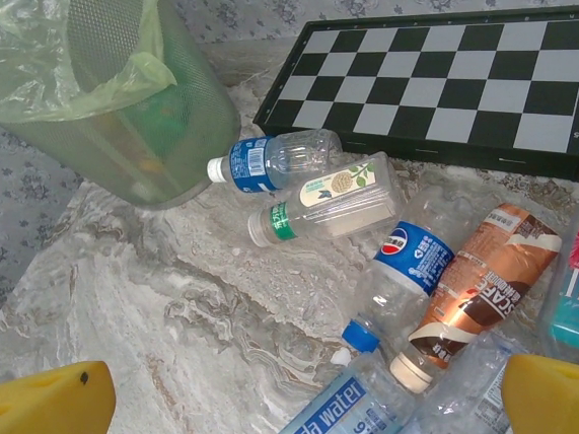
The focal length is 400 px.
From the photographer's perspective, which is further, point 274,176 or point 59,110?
point 274,176

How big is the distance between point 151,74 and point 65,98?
86 millimetres

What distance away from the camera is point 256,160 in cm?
44.1

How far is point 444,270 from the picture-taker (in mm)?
321

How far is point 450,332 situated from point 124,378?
14.09 inches

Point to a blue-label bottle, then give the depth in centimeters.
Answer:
(409, 263), 31.9 centimeters

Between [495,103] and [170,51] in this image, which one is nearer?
[495,103]

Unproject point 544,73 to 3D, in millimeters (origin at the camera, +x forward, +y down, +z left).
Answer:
(370, -137, -243)

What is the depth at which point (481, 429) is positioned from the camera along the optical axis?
0.25 meters

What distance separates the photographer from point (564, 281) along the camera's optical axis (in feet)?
0.89

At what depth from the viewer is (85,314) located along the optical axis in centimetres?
52.0

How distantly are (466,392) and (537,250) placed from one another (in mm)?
117

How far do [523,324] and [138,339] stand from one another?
40.3 cm

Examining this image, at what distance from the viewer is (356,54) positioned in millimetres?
488

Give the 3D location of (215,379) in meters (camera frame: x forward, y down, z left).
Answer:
(0.401, 0.166, 0.075)

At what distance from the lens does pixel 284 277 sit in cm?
42.6

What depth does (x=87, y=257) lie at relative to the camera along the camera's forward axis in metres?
0.57

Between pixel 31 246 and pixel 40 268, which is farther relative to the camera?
pixel 31 246
